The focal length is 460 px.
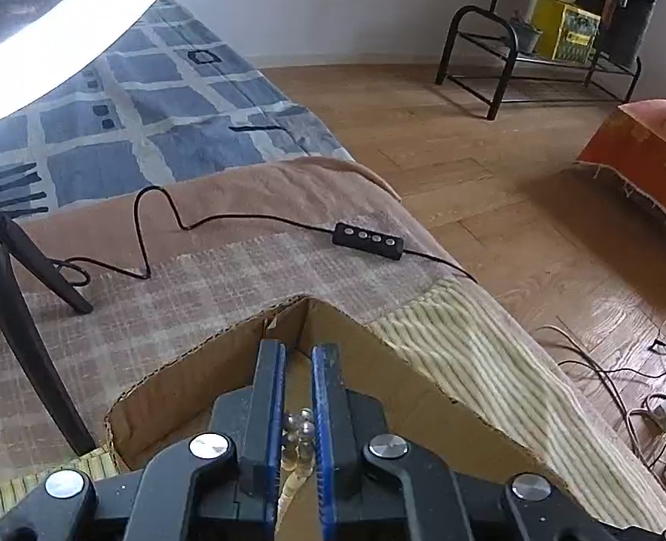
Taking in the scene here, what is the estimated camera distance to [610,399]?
2.598 feet

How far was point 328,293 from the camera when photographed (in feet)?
1.339

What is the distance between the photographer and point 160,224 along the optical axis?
428 millimetres

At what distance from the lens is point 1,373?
280mm

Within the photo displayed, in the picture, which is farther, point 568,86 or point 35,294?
point 568,86

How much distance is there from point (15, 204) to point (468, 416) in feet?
1.610

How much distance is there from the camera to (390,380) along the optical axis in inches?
11.80

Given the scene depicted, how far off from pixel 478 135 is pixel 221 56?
1.013 meters

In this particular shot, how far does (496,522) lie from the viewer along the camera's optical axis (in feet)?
0.220

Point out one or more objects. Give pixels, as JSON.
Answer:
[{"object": "ring light", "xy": [7, 11]}]

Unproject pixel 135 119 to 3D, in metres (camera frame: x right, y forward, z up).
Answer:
(-0.283, 0.601, 0.216)

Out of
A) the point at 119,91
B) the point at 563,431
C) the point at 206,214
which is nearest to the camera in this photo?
the point at 563,431

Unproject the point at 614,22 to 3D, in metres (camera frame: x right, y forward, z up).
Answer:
(1.451, 1.771, 1.194)

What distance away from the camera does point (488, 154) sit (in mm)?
1439

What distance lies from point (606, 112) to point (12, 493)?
2.872 metres

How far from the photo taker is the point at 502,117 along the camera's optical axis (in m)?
1.714

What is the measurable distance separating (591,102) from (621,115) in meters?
1.213

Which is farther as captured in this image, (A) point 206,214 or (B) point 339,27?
(B) point 339,27
